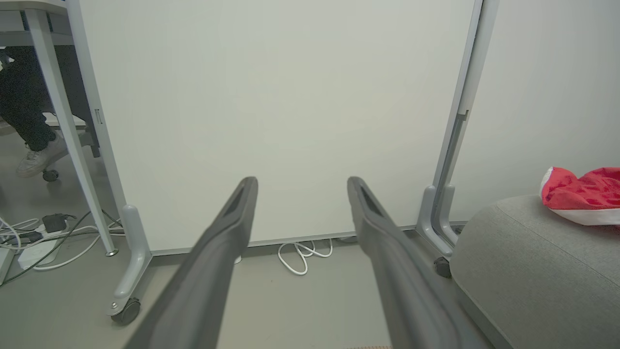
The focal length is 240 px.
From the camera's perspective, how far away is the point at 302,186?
0.735 meters

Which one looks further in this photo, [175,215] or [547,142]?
[547,142]

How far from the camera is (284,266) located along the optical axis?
0.787m

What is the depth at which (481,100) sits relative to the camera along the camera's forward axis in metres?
0.736

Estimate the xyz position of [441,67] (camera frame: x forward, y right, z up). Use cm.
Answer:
(67.4, 37.7, 28.7)

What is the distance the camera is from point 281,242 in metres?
0.799

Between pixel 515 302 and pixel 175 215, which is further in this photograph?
pixel 175 215

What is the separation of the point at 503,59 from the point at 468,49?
13.8 cm

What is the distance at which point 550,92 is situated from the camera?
771 mm

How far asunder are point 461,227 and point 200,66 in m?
1.067

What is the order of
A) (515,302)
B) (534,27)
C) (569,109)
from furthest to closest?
1. (569,109)
2. (534,27)
3. (515,302)

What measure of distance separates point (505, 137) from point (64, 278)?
1.543 meters

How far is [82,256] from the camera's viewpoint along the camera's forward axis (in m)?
0.796

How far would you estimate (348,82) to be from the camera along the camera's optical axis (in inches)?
25.30

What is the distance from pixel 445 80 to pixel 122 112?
0.879 meters

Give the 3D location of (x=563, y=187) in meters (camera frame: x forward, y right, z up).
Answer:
(0.482, 0.543, -0.045)

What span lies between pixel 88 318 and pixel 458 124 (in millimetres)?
1216

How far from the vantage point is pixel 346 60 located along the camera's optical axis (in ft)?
2.032

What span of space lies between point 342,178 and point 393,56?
37.4cm

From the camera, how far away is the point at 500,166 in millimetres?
854

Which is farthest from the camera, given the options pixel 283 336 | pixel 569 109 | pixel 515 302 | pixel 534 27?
pixel 569 109

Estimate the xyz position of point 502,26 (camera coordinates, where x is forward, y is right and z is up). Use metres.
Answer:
(0.659, 0.558, 0.407)

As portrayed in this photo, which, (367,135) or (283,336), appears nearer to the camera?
(283,336)
